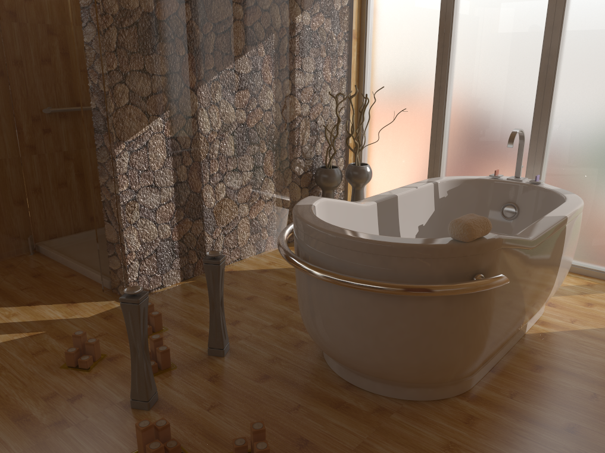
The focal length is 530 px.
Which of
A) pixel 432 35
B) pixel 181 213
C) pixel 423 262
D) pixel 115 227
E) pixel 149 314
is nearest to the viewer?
pixel 423 262

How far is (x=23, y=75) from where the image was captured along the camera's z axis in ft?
11.2

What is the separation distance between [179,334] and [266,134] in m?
1.46

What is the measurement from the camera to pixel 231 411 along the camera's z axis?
6.52 ft

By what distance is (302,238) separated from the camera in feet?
6.55

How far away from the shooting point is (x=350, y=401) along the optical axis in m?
2.05

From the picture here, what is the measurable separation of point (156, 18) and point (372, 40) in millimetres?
1829

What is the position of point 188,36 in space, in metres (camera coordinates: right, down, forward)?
(-0.61, -1.02, 2.82)

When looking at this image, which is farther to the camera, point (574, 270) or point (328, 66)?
point (328, 66)

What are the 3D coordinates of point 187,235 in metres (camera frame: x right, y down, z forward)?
(-0.67, 0.05, 3.08)

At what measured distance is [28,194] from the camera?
357 cm

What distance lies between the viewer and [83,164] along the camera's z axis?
12.5 ft

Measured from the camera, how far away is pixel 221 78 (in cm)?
304

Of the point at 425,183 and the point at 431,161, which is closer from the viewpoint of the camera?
the point at 425,183

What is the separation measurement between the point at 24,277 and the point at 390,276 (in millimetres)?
2465

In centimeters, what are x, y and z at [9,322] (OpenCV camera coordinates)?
(-147, 48, 266)

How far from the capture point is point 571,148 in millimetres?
3211

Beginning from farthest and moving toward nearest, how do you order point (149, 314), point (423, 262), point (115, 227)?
point (115, 227), point (149, 314), point (423, 262)

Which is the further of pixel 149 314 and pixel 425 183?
pixel 425 183

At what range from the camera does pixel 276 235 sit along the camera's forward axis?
368 centimetres

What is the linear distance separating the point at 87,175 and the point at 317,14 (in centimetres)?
200

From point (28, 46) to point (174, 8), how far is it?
1282 millimetres

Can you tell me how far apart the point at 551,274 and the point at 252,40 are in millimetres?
2099
